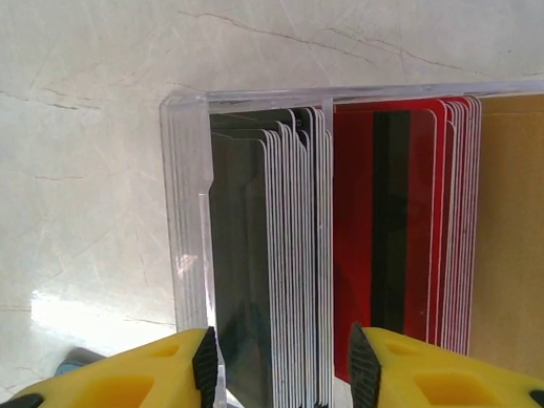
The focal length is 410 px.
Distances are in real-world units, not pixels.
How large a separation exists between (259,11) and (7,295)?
14.5 cm

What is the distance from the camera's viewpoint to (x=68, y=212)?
156mm

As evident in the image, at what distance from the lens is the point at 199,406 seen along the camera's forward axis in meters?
0.08

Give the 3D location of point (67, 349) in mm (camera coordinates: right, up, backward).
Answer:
(-82, -59, -167)

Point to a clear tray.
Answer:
(186, 205)

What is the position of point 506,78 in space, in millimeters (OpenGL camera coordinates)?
(95, 51, -163)

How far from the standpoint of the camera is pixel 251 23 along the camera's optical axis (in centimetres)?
15.0

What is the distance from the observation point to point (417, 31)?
15.6 cm

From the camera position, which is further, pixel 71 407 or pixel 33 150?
pixel 33 150

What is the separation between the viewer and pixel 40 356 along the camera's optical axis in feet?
0.55

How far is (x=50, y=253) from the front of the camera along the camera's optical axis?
0.16 metres

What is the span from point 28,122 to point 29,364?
96mm

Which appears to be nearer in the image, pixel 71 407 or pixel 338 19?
pixel 71 407

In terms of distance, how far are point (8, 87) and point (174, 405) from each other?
0.444ft

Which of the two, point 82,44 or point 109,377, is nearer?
point 109,377

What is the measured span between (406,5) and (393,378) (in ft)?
0.46

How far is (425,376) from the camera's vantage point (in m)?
0.07

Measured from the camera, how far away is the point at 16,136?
0.15 m
